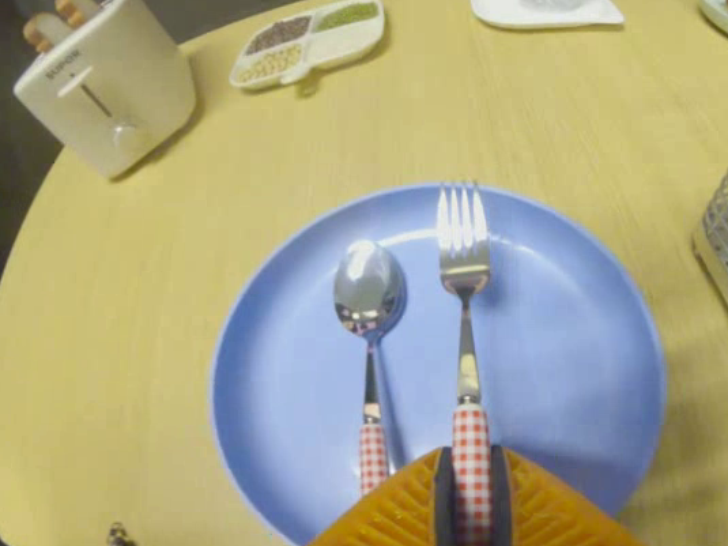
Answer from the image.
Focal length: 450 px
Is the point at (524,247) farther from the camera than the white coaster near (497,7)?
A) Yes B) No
B
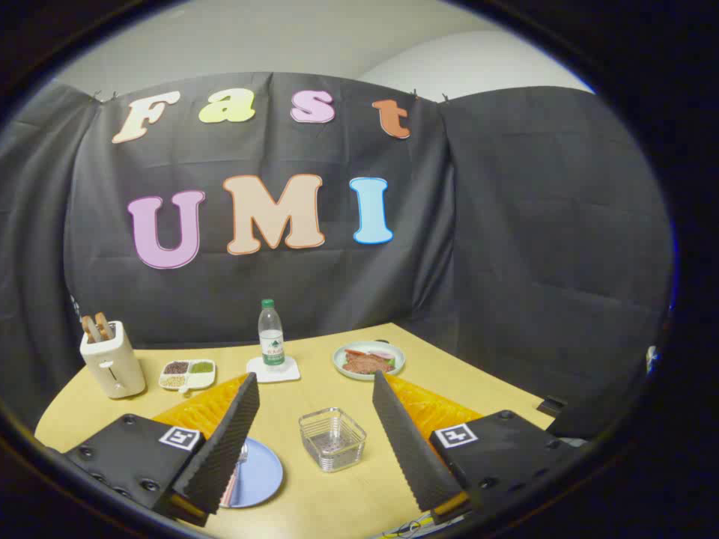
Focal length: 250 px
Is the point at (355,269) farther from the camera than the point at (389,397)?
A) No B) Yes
B
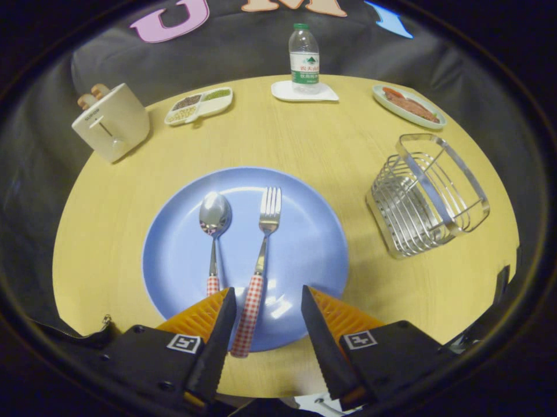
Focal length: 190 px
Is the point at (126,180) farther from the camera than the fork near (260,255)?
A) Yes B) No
A
